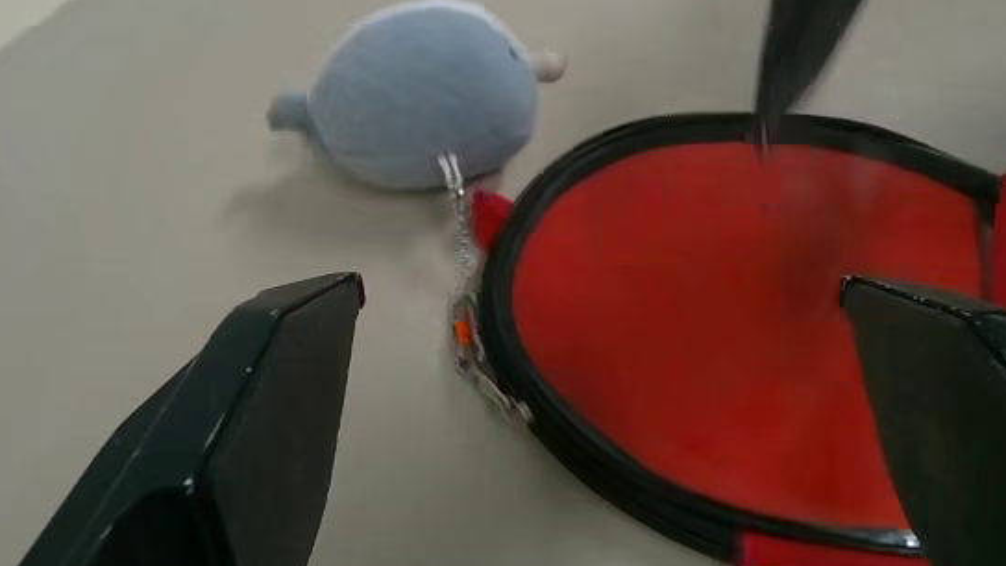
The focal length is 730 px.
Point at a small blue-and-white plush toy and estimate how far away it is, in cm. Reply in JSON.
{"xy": [426, 80], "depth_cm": 23.9}
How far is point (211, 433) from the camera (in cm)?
6.2
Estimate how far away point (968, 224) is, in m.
0.231
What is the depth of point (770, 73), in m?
0.155
